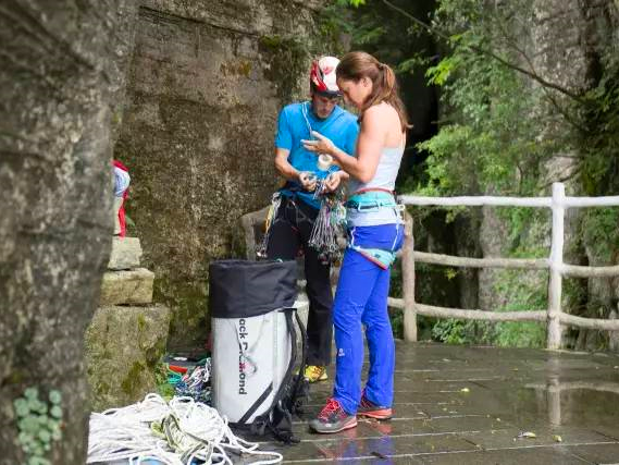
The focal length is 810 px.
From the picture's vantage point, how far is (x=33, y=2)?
1.46 meters

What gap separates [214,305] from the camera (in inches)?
147

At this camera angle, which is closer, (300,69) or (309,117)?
(309,117)

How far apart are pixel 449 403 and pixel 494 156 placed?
770 cm

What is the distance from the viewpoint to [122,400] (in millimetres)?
3749

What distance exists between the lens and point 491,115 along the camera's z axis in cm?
1194

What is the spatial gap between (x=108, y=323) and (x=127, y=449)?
0.84 m

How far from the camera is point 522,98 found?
11.2 m

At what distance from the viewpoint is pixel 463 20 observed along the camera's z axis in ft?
38.2

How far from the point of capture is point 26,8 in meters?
1.44

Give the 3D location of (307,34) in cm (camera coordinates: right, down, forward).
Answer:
(-2, -166, 677)

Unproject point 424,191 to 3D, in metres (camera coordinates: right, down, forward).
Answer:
(1.95, -0.70, 13.70)

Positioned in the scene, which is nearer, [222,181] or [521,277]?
[222,181]

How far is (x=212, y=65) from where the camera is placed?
6187mm

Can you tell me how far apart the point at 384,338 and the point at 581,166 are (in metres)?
6.92

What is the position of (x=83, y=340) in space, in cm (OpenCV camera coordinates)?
(-50, 24, 178)

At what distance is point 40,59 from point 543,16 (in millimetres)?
11018

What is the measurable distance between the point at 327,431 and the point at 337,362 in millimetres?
332

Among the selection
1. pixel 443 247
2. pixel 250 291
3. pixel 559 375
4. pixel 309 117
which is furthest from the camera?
pixel 443 247

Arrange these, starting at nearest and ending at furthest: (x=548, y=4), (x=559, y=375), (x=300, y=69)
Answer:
(x=559, y=375)
(x=300, y=69)
(x=548, y=4)

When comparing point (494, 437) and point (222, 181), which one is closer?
point (494, 437)

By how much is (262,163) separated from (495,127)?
6074mm

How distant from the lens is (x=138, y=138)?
585 centimetres
